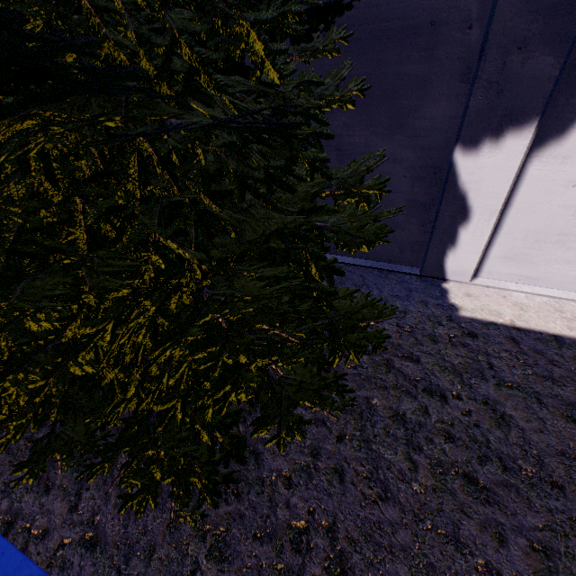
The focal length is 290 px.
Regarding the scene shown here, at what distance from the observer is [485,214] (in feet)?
16.4

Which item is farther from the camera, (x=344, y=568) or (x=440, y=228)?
(x=440, y=228)

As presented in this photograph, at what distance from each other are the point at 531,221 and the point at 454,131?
6.92 feet

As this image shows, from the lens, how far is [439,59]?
4.11 metres

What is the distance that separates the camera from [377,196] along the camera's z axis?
3.21 meters

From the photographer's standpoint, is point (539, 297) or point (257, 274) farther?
point (539, 297)

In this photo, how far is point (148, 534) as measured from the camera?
135 inches

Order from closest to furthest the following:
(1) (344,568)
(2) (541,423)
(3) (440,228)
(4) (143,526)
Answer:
(1) (344,568)
(4) (143,526)
(2) (541,423)
(3) (440,228)

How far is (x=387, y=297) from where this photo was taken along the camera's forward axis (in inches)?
234

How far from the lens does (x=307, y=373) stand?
11.1 ft

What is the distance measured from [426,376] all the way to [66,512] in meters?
5.31

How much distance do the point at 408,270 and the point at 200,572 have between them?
19.7 ft

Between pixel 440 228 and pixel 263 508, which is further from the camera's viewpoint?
pixel 440 228

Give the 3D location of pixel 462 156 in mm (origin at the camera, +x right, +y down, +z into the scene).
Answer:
(2768, -2096, 4578)

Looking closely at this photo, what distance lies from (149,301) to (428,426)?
3.96 meters

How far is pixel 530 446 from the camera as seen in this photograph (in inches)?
147

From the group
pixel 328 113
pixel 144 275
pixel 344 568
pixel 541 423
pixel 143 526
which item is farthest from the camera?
pixel 328 113

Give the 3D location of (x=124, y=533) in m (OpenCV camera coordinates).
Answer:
(-1.97, 2.95, 3.46)

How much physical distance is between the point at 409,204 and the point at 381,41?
2.62 metres

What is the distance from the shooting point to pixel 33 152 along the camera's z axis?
1.40m

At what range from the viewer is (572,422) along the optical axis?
389cm

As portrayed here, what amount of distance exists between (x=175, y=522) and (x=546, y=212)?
715cm

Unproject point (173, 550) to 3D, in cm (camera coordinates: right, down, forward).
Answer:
(-132, 301, 331)
